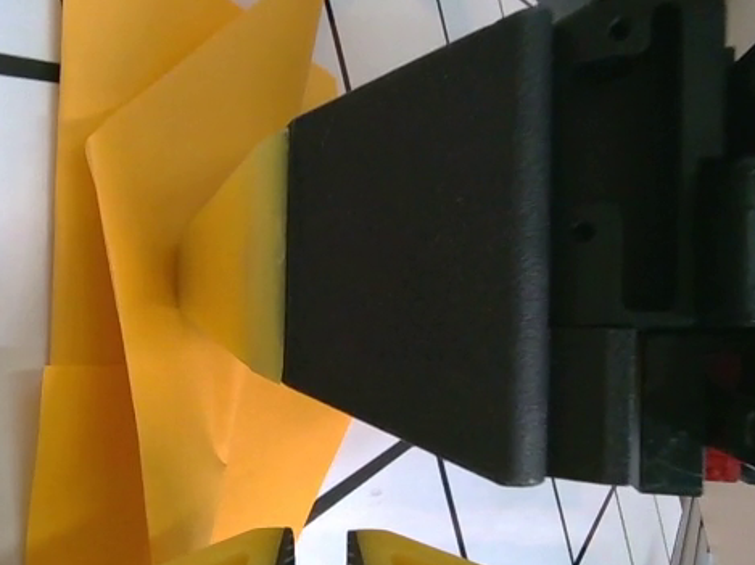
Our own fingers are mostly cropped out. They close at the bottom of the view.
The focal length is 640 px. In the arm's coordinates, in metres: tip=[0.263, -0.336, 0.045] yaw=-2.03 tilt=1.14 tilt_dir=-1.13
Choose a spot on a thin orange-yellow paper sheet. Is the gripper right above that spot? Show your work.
Thin orange-yellow paper sheet: pixel (171, 451)
Where the gripper would land: (163, 555)
Gap right in the image ~ 0.000 m
Gap up in the image ~ 0.019 m
Image right, in the arm's axes = (cos(yaw), sin(yaw)) = (cos(-2.03), sin(-2.03)) = (-0.443, -0.896)
Image up, in the arm's axes = (-sin(yaw), cos(yaw)) = (0.896, -0.443)
Move = gap right * image right + gap up * image up = 0.000 * (-0.443, -0.896) + 0.019 * (0.896, -0.443) = (0.017, -0.008) m
Target = tip + move = (0.263, -0.336) + (0.017, -0.008) = (0.280, -0.344) m
Length of the move = sqrt(0.017**2 + (-0.008)**2) = 0.019 m
Lined up (within 0.02 m)? 0.019 < 0.02, so yes
